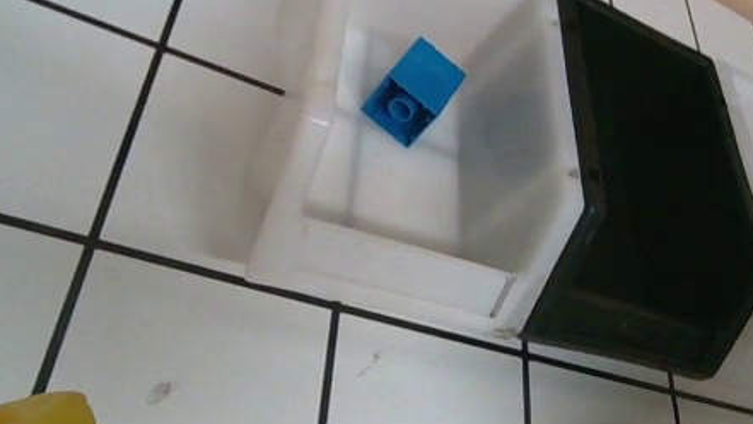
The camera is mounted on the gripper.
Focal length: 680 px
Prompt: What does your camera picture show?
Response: It shows a blue toy block lying in a white plastic bin, with a black bin beside it, on a white surface marked with a grid of dark lines.

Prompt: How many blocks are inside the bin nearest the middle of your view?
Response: There is one block in it.

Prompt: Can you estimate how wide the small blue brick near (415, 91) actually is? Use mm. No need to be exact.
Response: about 32 millimeters

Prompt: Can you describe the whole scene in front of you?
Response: A white open bin holding a blue toy brick sits on a white surface crossed by dark grid lines. A black bin stands right next to it, with part of another pale object beyond that at the edge of the view. Something yellow pokes into the bottom left corner.

